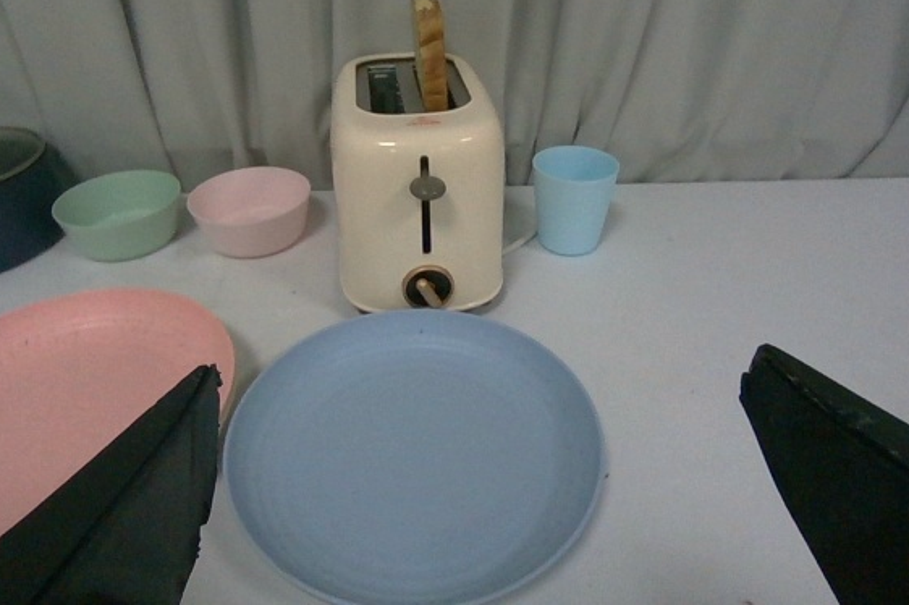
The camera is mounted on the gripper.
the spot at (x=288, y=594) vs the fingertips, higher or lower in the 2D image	lower
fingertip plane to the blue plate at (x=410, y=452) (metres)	0.201
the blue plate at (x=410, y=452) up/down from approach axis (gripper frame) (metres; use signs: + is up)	-0.254
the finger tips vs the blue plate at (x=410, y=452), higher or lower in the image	higher
